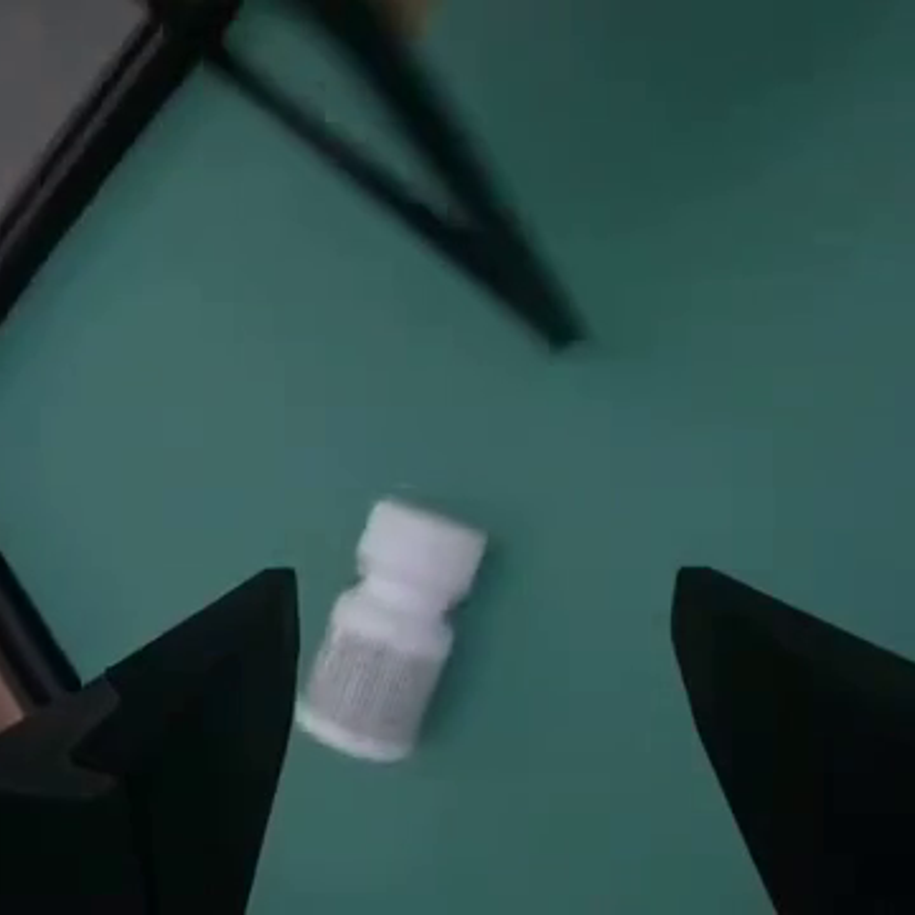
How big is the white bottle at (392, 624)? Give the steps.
Actual span: about 7.0 cm
Edge pixels: (345, 753), (434, 515)
Apparent span = sqrt((434 - 345)^2 + (753 - 515)^2) = 254 px
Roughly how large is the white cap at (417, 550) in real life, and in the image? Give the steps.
Actual span: about 3.3 cm
Edge pixels: (365, 531), (474, 572)
Apparent span = sqrt((474 - 365)^2 + (572 - 531)^2) = 116 px
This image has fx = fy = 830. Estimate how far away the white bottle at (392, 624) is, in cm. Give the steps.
Distance from the camera = focal length * actual span / apparent span = 830 * 7.0 / 254 = 22.9 cm
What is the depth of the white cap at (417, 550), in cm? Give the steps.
Distance from the camera = focal length * actual span / apparent span = 830 * 3.3 / 116 = 23.6 cm
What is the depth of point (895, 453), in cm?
21.2
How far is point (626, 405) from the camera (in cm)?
24.2
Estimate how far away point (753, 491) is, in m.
0.224
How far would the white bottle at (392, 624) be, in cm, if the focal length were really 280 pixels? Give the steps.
Distance from the camera = focal length * actual span / apparent span = 280 * 7.0 / 254 = 7.7 cm
